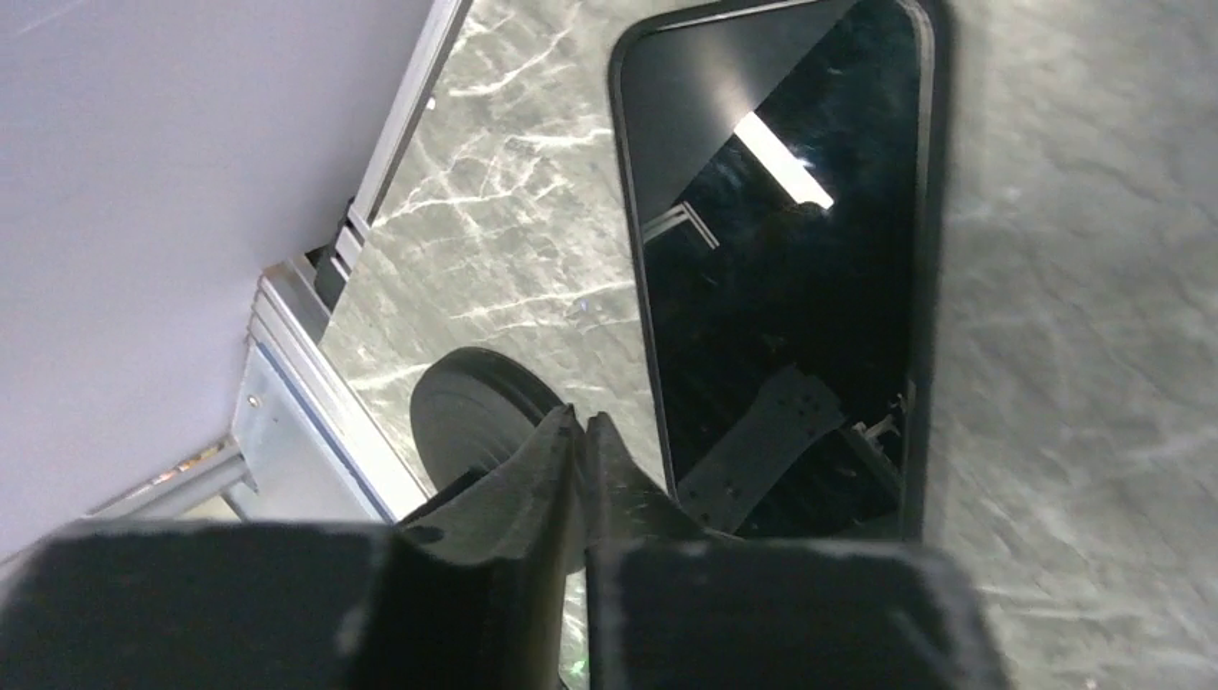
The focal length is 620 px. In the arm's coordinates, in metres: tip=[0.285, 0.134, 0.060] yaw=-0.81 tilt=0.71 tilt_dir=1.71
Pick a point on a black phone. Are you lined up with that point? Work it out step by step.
Black phone: at (783, 259)
Where the gripper would land if lowered vertically: (673, 350)
Gap right in the picture: about 0.029 m
Gap up in the picture: about 0.035 m
Picture right, in the arm's axes = (cos(yaw), sin(yaw)) = (cos(-0.81), sin(-0.81)) = (0.689, -0.724)
Picture up, in the arm's axes = (-sin(yaw), cos(yaw)) = (0.724, 0.689)
Move = gap right * picture right + gap up * picture up = 0.029 * (0.689, -0.724) + 0.035 * (0.724, 0.689) = (0.045, 0.003) m
Target = tip + move = (0.285, 0.134) + (0.045, 0.003) = (0.330, 0.137) m
Distance to move = sqrt(0.045^2 + 0.003^2) = 0.045 m
Lined up (within 0.02 m)? 0.045 >= 0.02, so no
